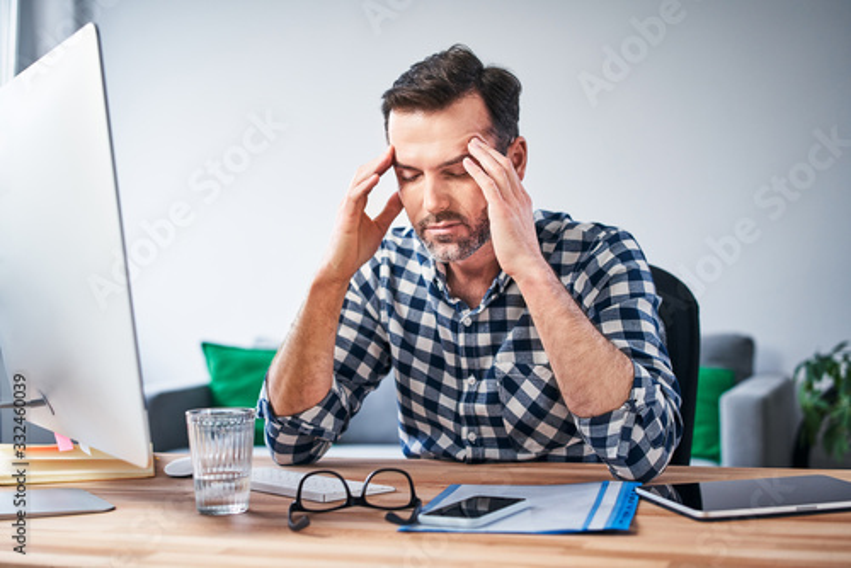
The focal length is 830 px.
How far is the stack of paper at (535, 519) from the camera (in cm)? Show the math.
Edge pixels: (399, 526), (632, 522)
Actual size ≈ 24.1 cm
Size in pixels = sqrt((632 - 399)^2 + (526 - 522)^2) = 233 px
Depth = focal length * actual size / size in pixels = 830 * 24.1 / 233 = 85.8 cm
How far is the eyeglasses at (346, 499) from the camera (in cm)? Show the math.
Edge pixels: (287, 510), (421, 501)
Actual size ≈ 14.4 cm
Size in pixels = sqrt((421 - 287)^2 + (510 - 501)^2) = 134 px
Depth = focal length * actual size / size in pixels = 830 * 14.4 / 134 = 89.2 cm
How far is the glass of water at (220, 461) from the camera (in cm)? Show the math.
Edge pixels: (220, 407), (220, 515)
Actual size ≈ 11.7 cm
Size in pixels = 515 - 407 = 108 px
Depth = focal length * actual size / size in pixels = 830 * 11.7 / 108 = 89.9 cm
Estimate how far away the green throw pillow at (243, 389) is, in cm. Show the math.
Edge pixels: (256, 348), (256, 445)
Actual size ≈ 34.8 cm
Size in pixels = 445 - 348 = 97 px
Depth = focal length * actual size / size in pixels = 830 * 34.8 / 97 = 297.8 cm
